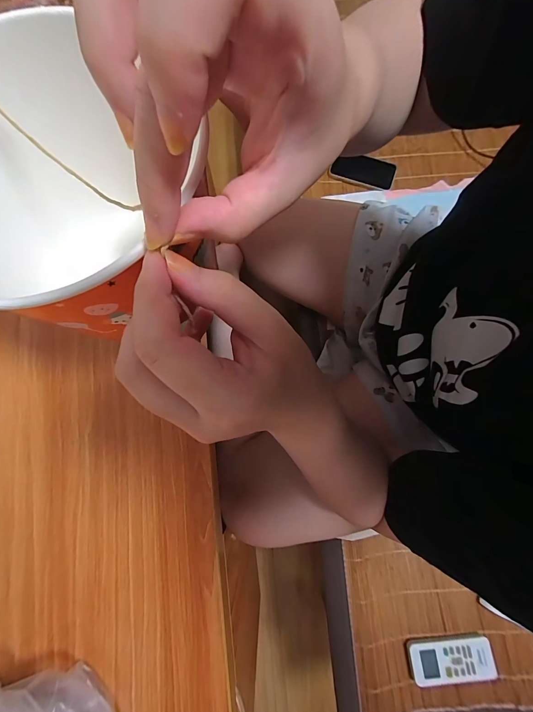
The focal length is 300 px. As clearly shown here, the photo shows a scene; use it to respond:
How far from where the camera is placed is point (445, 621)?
485 millimetres

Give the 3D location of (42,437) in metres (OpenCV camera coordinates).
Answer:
(-0.187, 0.068, 0.244)

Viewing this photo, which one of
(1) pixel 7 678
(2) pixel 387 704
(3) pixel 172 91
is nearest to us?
(3) pixel 172 91

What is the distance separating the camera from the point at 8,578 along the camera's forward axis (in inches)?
8.63

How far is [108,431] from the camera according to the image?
0.813 feet

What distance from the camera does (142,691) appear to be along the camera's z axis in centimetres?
20.6

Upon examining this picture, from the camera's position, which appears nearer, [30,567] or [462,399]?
[30,567]

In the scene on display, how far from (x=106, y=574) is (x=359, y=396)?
36.4 centimetres

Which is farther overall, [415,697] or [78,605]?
[415,697]

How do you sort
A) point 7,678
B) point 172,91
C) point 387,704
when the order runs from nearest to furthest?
point 172,91, point 7,678, point 387,704

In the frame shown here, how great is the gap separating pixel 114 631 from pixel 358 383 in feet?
1.340

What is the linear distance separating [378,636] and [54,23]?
0.751 m

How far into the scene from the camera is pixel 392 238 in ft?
1.610

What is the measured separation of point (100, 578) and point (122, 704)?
81 mm

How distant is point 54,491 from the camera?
0.766ft

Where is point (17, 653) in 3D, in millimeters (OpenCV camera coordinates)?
(-182, 217, 209)

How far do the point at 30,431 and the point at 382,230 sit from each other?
537 millimetres

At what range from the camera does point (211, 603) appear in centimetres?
21.3

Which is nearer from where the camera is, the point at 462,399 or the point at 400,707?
the point at 462,399

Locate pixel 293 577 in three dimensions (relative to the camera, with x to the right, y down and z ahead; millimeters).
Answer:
(78, 634, 837)

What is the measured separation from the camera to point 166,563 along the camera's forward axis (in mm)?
222

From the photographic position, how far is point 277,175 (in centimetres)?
12.7

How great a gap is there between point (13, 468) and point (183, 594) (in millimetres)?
169
